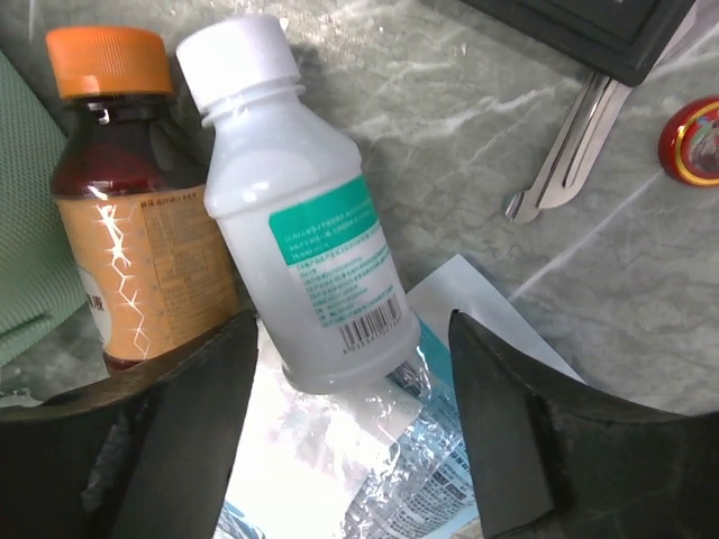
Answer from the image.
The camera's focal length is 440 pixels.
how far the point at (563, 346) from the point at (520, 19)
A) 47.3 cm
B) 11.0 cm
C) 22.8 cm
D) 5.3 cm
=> B)
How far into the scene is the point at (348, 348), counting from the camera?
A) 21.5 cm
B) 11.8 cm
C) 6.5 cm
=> B)
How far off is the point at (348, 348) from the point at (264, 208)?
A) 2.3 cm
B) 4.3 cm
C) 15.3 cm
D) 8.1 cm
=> B)
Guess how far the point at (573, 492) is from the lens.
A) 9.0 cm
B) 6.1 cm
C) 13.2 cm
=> B)
